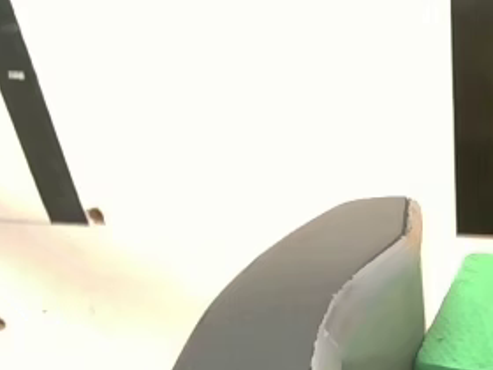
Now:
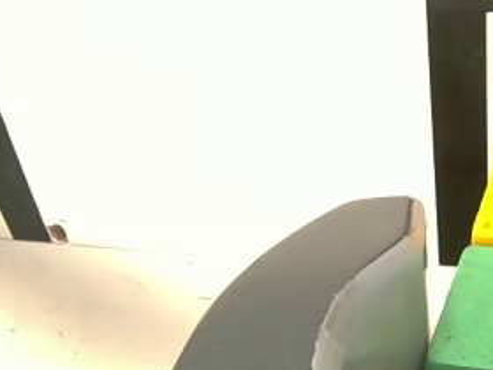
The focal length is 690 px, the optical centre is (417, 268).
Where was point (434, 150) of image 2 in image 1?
[453, 133]
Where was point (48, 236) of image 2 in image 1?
[86, 220]
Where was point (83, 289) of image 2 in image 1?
[117, 269]
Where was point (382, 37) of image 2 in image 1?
[410, 32]
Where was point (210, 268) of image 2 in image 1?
[241, 246]
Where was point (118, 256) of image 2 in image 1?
[153, 236]
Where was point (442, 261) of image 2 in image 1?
[460, 232]
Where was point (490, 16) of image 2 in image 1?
out of view
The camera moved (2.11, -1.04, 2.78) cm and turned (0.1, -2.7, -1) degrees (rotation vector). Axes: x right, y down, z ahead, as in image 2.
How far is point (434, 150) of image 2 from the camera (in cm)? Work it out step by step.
In image 1: (453, 133)
Lens distortion: small
Corrected for the turn = (453, 133) rotated by (-0.1, 2.7, 1) degrees = (488, 135)
Disparity in x = 488 - 434 = 54 px
Pixels from centre = 488 - 417 = 71 px
Depth = (focal length × move right - pixels from centre × move ahead) / disparity = (690 × 2.11 - 71 × 2.78) / 54 = (1455.9 - 197.38) / 54 = 1258.52 / 54 = 23.3 cm
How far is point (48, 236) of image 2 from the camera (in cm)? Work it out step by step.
In image 1: (86, 220)
Lens distortion: small
Corrected for the turn = (86, 220) rotated by (-0.1, 2.7, 1) degrees = (126, 217)
Disparity in x = 126 - 48 = 78 px
Pixels from centre = 126 - 417 = -291 px
Depth = (focal length × move right - pixels from centre × move ahead) / disparity = (690 × 2.11 - (-291) × 2.78) / 78 = (1455.9 - (-808.98)) / 78 = 2264.88 / 78 = 29.0 cm
